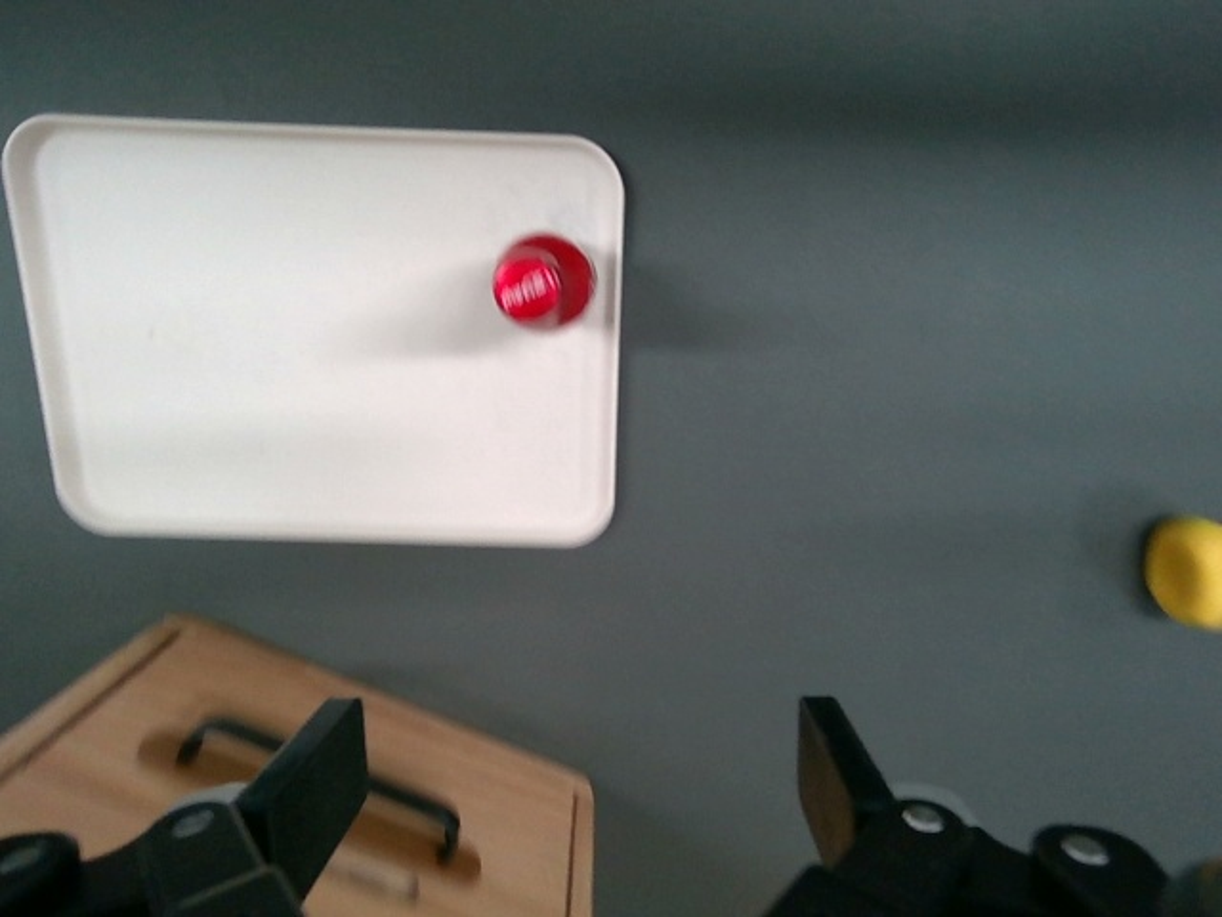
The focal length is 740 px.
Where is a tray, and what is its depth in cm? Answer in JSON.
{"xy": [277, 354], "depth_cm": 48.6}
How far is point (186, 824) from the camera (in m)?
0.095
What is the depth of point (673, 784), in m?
0.584
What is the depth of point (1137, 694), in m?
0.579
